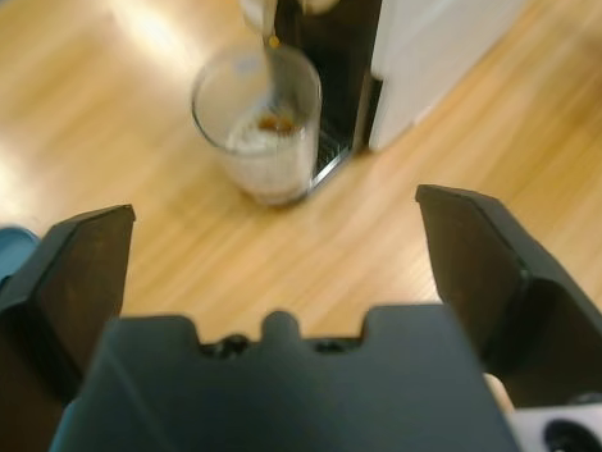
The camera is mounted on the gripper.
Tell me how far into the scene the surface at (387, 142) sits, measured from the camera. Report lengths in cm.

30.3 cm

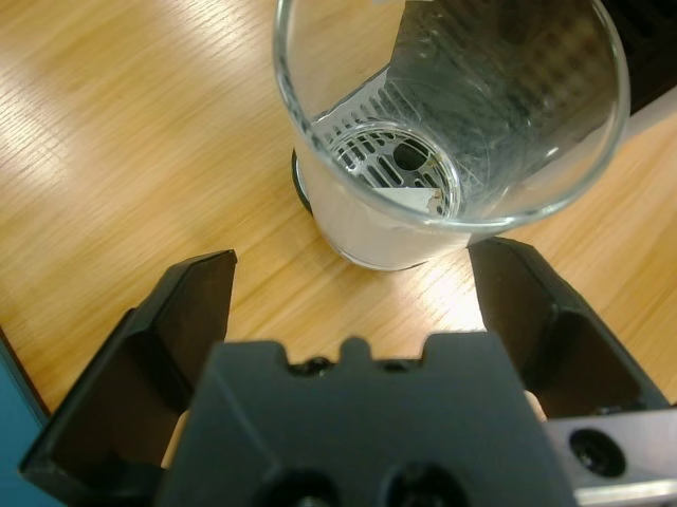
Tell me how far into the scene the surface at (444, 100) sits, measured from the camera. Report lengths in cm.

13.3 cm

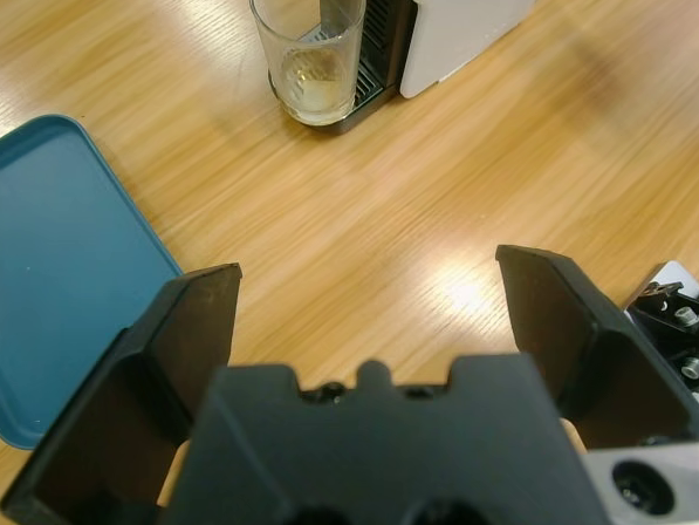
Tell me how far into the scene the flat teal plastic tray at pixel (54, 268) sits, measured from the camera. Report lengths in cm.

28.6 cm

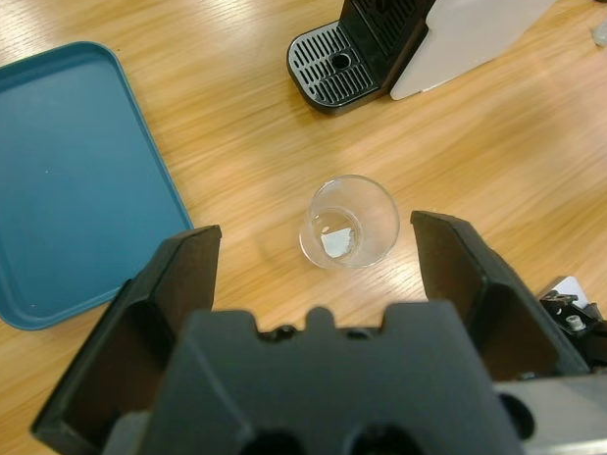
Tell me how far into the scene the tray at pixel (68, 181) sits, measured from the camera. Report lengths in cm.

27.1 cm

